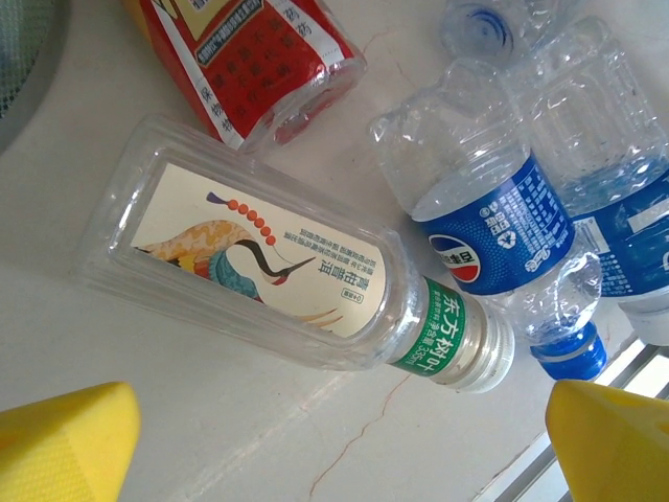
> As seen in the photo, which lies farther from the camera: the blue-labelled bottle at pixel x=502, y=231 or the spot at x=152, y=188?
blue-labelled bottle at pixel x=502, y=231
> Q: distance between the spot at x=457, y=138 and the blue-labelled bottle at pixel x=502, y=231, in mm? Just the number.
40
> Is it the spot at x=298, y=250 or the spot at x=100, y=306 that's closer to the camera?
spot at x=298, y=250
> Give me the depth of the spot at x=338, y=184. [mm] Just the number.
196
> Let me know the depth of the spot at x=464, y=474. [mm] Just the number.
211
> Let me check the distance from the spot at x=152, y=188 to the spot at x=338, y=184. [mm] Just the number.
100
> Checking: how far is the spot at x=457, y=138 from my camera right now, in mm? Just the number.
153
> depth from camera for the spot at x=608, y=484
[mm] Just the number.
74
